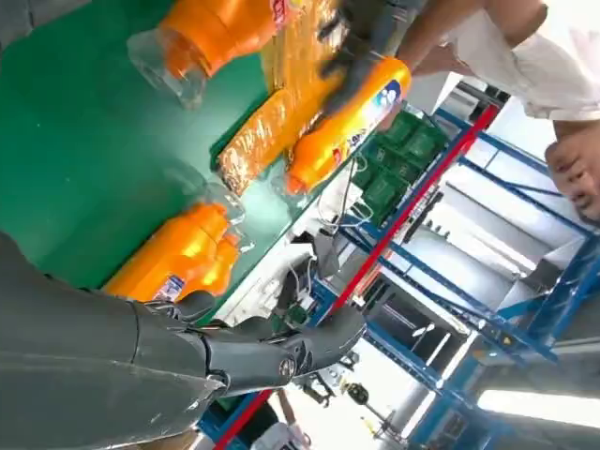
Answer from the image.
Checking the point at (298, 213) against the point at (194, 280), the farther from the camera turns out to be the point at (298, 213).
The estimated depth of the point at (156, 89) from the camera is 330 millimetres.
From the viewpoint of this photo, the point at (353, 114) is 609 millimetres away.
